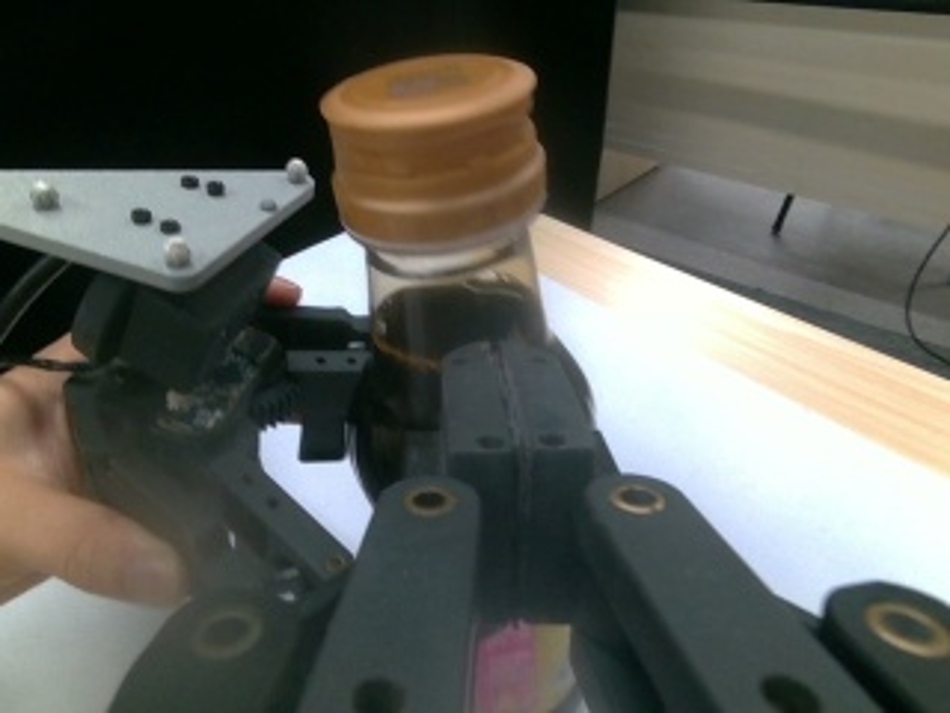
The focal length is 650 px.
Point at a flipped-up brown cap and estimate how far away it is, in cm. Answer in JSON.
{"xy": [428, 117], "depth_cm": 10.4}
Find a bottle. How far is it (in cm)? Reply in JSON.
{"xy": [437, 185], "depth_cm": 10.9}
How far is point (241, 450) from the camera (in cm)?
17.6
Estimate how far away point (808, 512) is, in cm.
31.1
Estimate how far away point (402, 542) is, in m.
0.064
